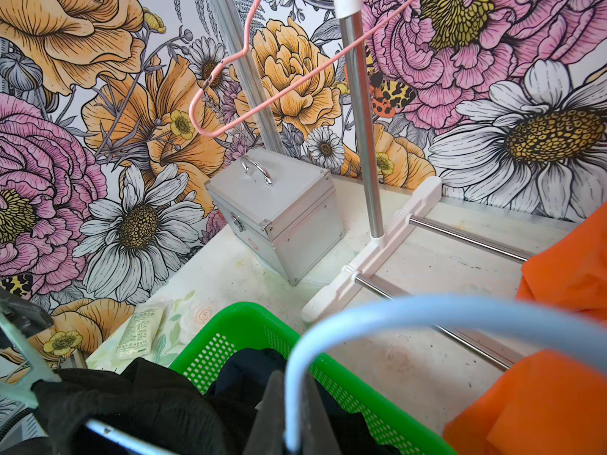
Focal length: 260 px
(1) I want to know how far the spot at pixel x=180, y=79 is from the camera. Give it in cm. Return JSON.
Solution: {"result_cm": 58.2}
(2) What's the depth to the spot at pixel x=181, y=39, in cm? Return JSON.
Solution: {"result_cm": 56.4}
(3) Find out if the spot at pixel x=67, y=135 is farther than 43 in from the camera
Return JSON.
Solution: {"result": false}
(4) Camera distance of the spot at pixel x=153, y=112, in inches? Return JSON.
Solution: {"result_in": 22.0}
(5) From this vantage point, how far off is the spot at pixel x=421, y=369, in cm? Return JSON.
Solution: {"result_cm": 35.8}
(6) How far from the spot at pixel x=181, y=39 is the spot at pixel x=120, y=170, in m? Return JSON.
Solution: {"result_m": 0.300}
